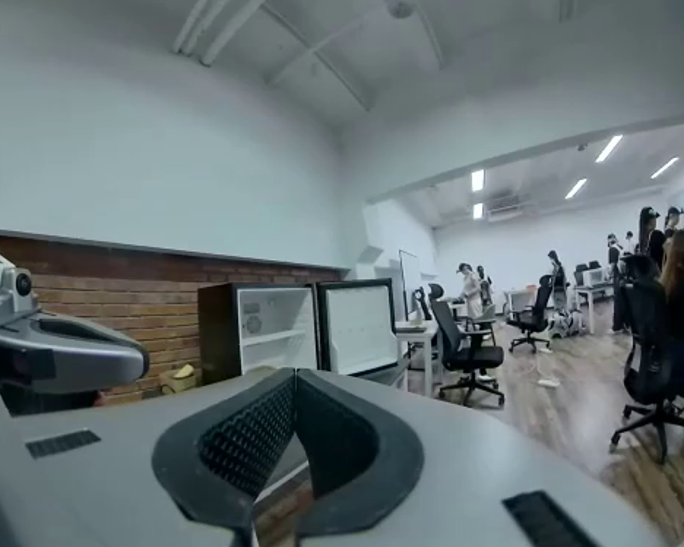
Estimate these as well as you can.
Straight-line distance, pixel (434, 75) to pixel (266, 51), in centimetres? 175.1 centimetres.
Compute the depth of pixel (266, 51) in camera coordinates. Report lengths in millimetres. 1281 millimetres.
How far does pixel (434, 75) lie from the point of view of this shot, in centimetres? 181.8 centimetres.
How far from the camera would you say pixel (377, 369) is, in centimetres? 106.0 centimetres.
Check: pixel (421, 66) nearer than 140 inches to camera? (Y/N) Y.
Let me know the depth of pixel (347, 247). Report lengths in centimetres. 227.9 centimetres.
